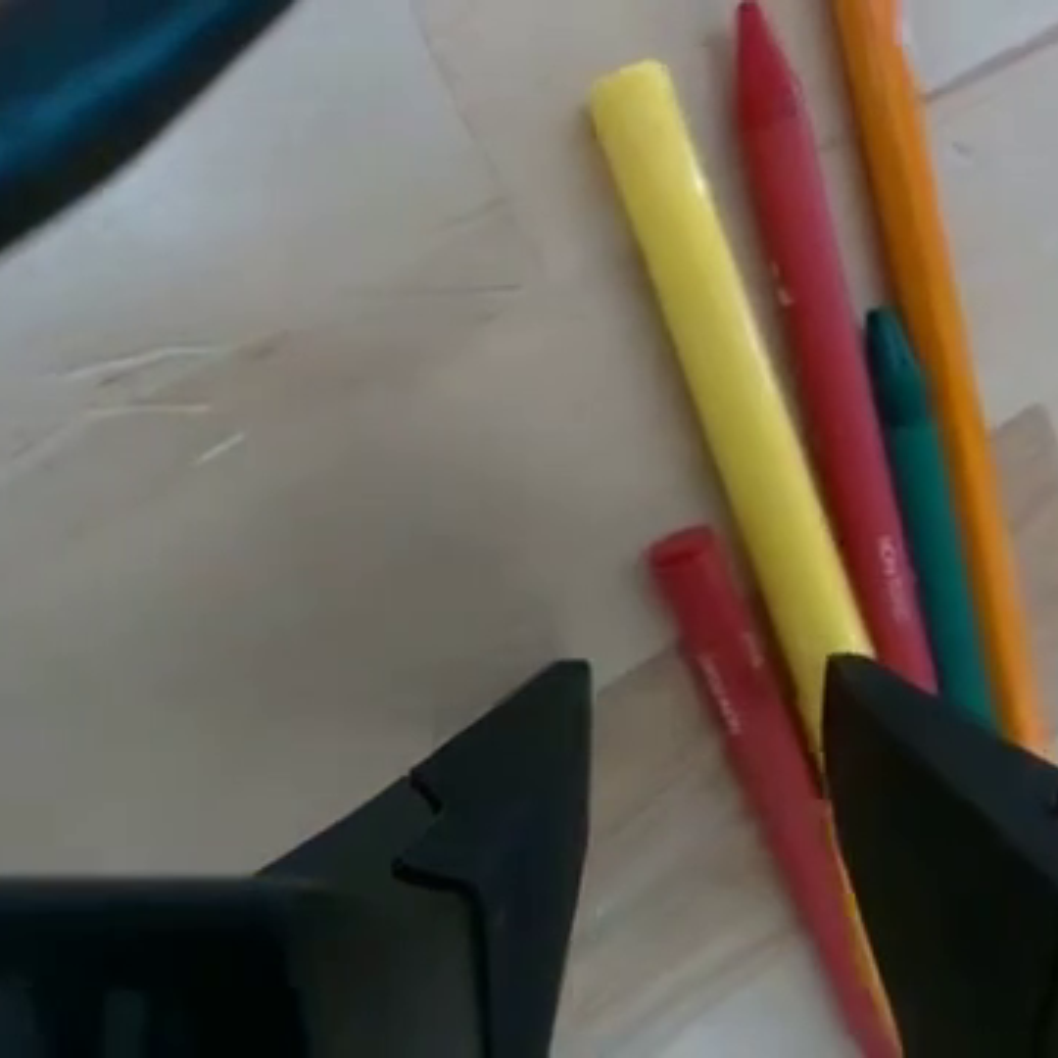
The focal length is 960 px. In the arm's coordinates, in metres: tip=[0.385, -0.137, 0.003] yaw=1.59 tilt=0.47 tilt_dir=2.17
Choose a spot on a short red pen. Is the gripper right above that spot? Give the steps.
Short red pen: at (709, 689)
Going straight down, the gripper lands at: (680, 687)
Offset right in the image ≈ 0.003 m
Offset up in the image ≈ 0.000 m
Image right, in the arm's axes = (cos(yaw), sin(yaw)) = (cos(1.59), sin(1.59)) = (-0.019, 1.000)
Image up, in the arm's axes = (-sin(yaw), cos(yaw)) = (-1.000, -0.019)
Move = offset right × image right + offset up × image up = 0.003 × (-0.019, 1.000) + 0.000 × (-1.000, -0.019) = (0.000, 0.003) m
Target = tip + move = (0.385, -0.137) + (0.000, 0.003) = (0.385, -0.134) m
Length of the move = √(0.000² + 0.003²) = 0.003 m
Lined up (within 0.02 m)? 0.003 < 0.02, so yes
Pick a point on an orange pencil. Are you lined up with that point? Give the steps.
Orange pencil: at (930, 298)
Going straight down, the gripper lands at: (680, 687)
Offset right in the image ≈ 0.031 m
Offset up in the image ≈ 0.048 m
Image right, in the arm's axes = (cos(yaw), sin(yaw)) = (cos(1.59), sin(1.59)) = (-0.019, 1.000)
Image up, in the arm's axes = (-sin(yaw), cos(yaw)) = (-1.000, -0.019)
Move = offset right × image right + offset up × image up = 0.031 × (-0.019, 1.000) + 0.048 × (-1.000, -0.019) = (-0.049, 0.030) m
Target = tip + move = (0.385, -0.137) + (-0.049, 0.030) = (0.336, -0.107) m
Length of the move = √((-0.049)² + 0.030²) = 0.057 m
Lined up (within 0.02 m)? 0.057 ≥ 0.02, so no
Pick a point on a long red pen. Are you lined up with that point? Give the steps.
Long red pen: at (812, 357)
Going straight down, the gripper lands at: (680, 687)
Offset right in the image ≈ 0.016 m
Offset up in the image ≈ 0.041 m
Image right, in the arm's axes = (cos(yaw), sin(yaw)) = (cos(1.59), sin(1.59)) = (-0.019, 1.000)
Image up, in the arm's axes = (-sin(yaw), cos(yaw)) = (-1.000, -0.019)
Move = offset right × image right + offset up × image up = 0.016 × (-0.019, 1.000) + 0.041 × (-1.000, -0.019) = (-0.041, 0.015) m
Target = tip + move = (0.385, -0.137) + (-0.041, 0.015) = (0.344, -0.122) m
Length of the move = √((-0.041)² + 0.015²) = 0.044 m
Lined up (within 0.02 m)? 0.044 ≥ 0.02, so no
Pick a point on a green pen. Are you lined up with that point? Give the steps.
Green pen: at (930, 501)
Going straight down, the gripper lands at: (680, 687)
Offset right in the image ≈ 0.032 m
Offset up in the image ≈ 0.022 m
Image right, in the arm's axes = (cos(yaw), sin(yaw)) = (cos(1.59), sin(1.59)) = (-0.019, 1.000)
Image up, in the arm's axes = (-sin(yaw), cos(yaw)) = (-1.000, -0.019)
Move = offset right × image right + offset up × image up = 0.032 × (-0.019, 1.000) + 0.022 × (-1.000, -0.019) = (-0.023, 0.032) m
Target = tip + move = (0.385, -0.137) + (-0.023, 0.032) = (0.362, -0.105) m
Length of the move = √((-0.023)² + 0.032²) = 0.039 m
Lined up (within 0.02 m)? 0.039 ≥ 0.02, so no
